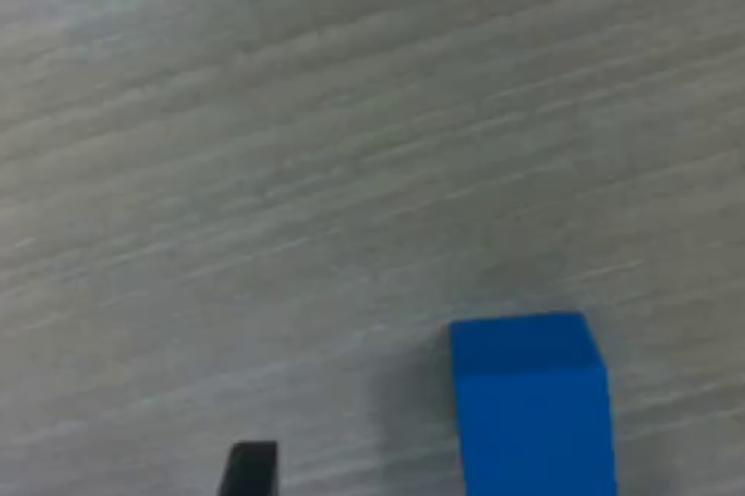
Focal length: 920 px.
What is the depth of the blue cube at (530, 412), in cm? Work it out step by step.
Real size ~ 2.5 cm
Edge pixels: (458, 419), (609, 405)
Size in pixels = sqrt((609 - 458)**2 + (419 - 405)**2) = 152 px
Distance = focal length * real size / size in pixels = 920 * 2.5 / 152 = 15.1 cm
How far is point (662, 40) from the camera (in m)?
0.170
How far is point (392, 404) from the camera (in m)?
0.185
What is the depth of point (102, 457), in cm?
19.1
